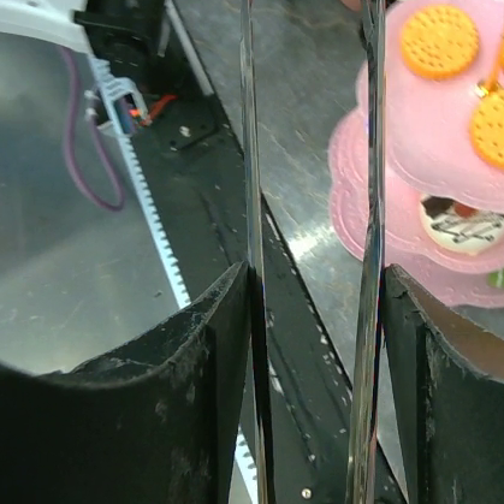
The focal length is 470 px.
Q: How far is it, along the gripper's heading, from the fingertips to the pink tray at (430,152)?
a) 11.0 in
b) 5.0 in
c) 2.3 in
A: b
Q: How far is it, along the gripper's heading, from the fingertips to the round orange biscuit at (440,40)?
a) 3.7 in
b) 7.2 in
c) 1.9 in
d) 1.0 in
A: b
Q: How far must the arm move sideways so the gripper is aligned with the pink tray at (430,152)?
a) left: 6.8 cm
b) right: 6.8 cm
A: b
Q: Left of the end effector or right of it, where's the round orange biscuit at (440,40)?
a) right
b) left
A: a
